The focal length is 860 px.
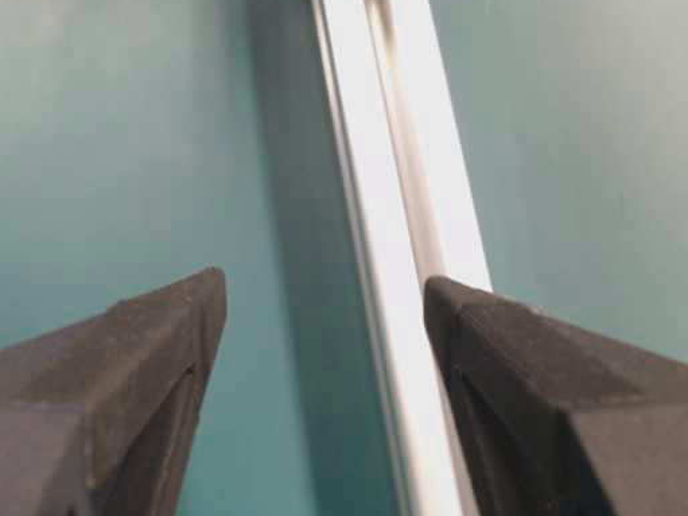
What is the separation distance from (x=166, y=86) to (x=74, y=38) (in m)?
0.03

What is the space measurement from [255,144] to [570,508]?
0.18m

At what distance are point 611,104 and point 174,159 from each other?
0.449ft

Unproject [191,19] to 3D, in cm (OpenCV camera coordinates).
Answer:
(-4.8, -7.6, 27.1)

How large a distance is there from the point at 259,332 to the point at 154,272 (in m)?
0.04

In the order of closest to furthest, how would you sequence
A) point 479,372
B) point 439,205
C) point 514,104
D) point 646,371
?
point 646,371
point 479,372
point 439,205
point 514,104

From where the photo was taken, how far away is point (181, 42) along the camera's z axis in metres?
0.27

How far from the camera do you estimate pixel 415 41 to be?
25.1 cm

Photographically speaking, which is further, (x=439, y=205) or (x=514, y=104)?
(x=514, y=104)

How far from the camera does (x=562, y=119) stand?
0.27 meters

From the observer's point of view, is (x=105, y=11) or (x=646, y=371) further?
(x=105, y=11)

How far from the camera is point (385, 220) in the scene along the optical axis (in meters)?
0.23

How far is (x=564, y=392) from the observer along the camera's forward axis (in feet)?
0.32

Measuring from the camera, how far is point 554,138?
266 mm

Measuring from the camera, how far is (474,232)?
0.24 m

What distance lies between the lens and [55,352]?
11.4 cm

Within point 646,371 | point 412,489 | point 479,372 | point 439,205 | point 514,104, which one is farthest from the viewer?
point 514,104

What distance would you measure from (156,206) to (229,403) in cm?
6.2

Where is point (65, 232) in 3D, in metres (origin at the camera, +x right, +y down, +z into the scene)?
(-0.080, -0.007, 0.244)

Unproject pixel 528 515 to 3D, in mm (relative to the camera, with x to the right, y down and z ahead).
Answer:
(25, 35, 119)

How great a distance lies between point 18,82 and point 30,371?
0.583 ft

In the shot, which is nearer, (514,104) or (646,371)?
(646,371)

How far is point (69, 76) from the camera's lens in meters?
0.26
